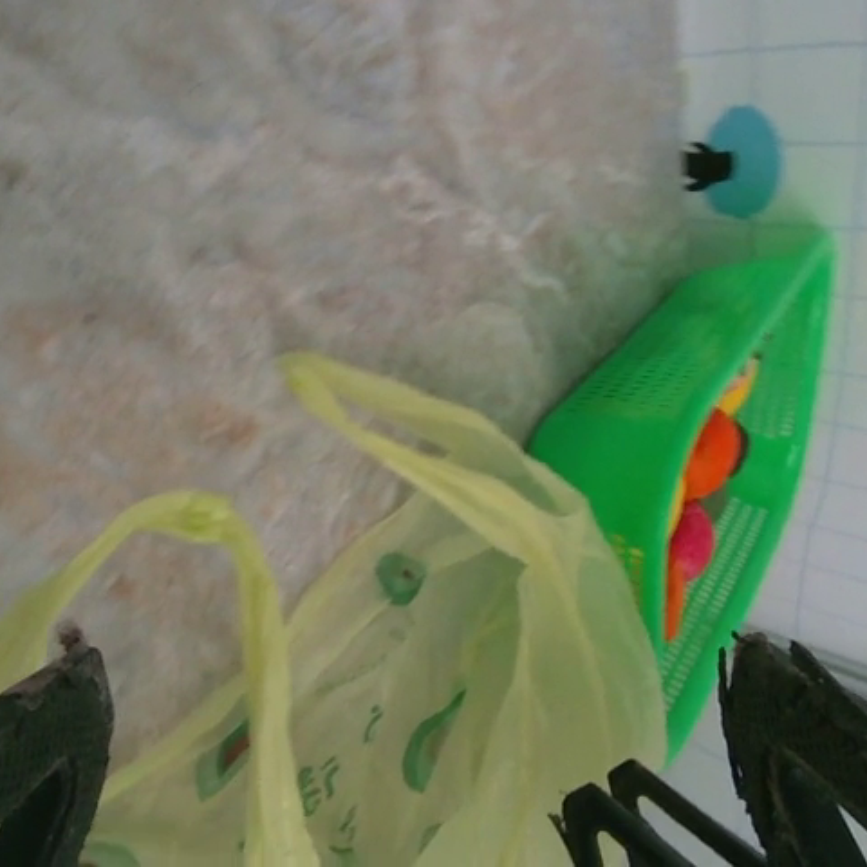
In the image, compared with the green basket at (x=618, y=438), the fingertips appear lower.
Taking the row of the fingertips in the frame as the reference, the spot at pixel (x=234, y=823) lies below it.
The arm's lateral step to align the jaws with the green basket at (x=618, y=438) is 109 millimeters right.
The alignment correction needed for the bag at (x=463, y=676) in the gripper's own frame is 26 millimeters right and 194 millimeters down.
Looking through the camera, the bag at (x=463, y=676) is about 352 millimeters away.
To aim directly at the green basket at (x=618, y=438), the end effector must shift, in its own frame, down.
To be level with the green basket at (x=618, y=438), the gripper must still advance 260 millimeters.
